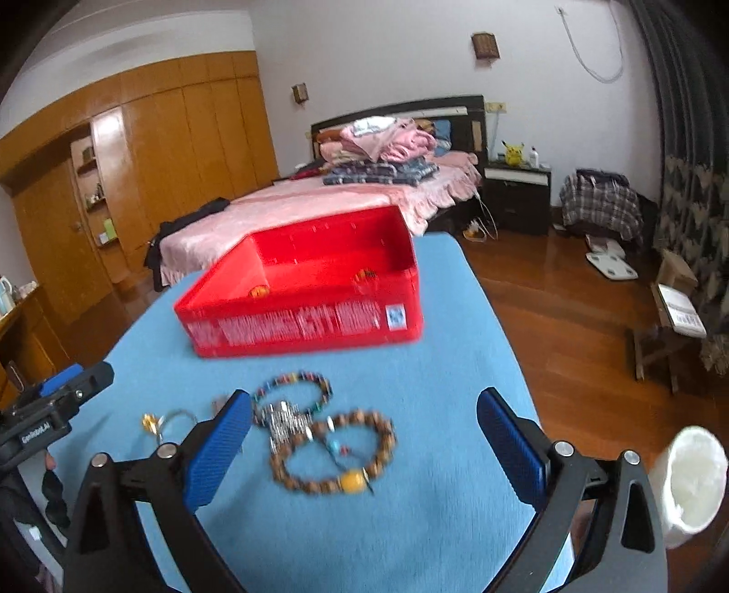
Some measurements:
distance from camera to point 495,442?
Around 3 in.
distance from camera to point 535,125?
Around 57 in.
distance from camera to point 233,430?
Around 3 in.
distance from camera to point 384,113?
Around 83 in.
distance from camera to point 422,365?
Around 9 in.
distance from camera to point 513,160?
Around 59 in.
